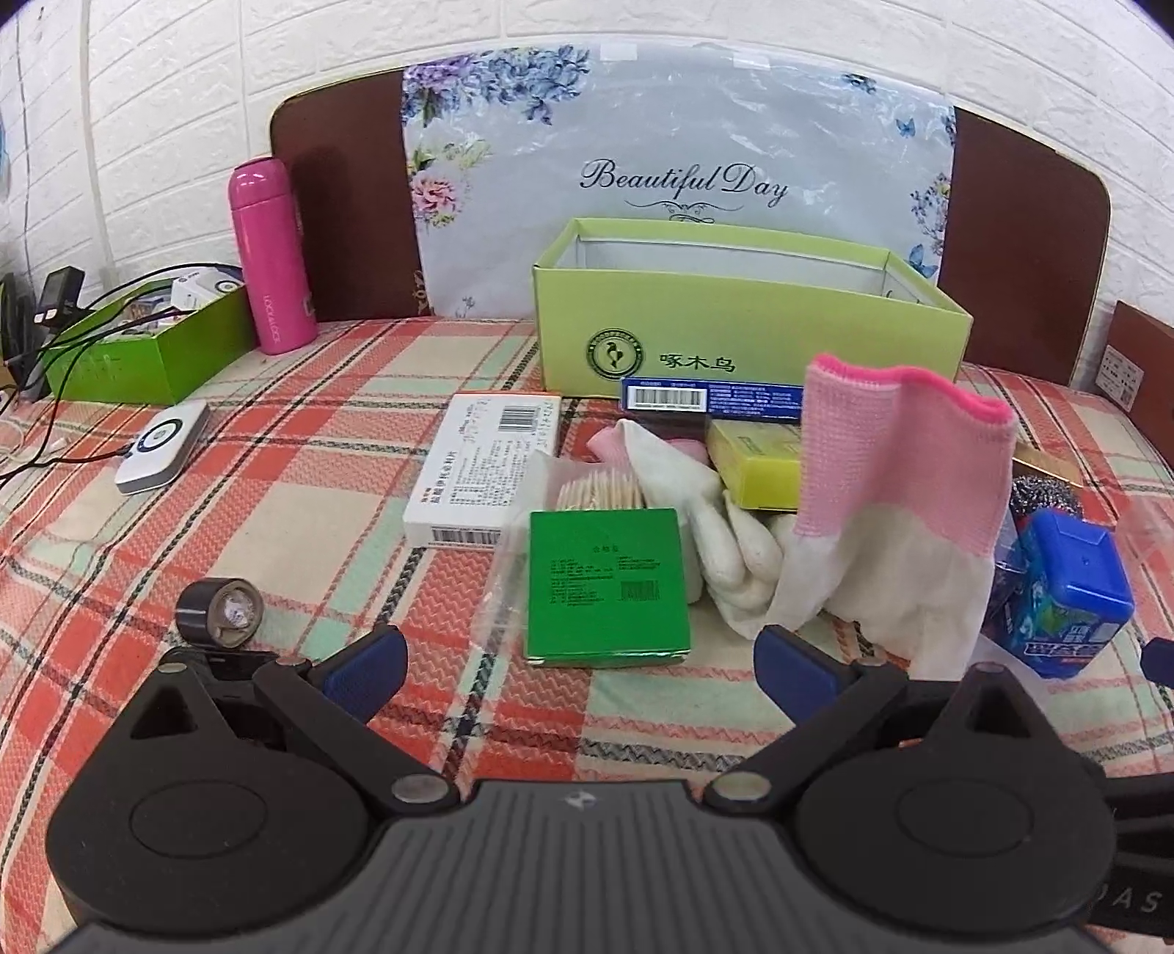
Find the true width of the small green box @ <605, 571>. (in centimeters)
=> 5.8 centimeters
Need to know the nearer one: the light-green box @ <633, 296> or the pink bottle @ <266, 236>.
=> The light-green box
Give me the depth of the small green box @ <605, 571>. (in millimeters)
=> 206 millimeters
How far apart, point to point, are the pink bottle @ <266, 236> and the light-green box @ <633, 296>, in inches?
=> 14.2 inches
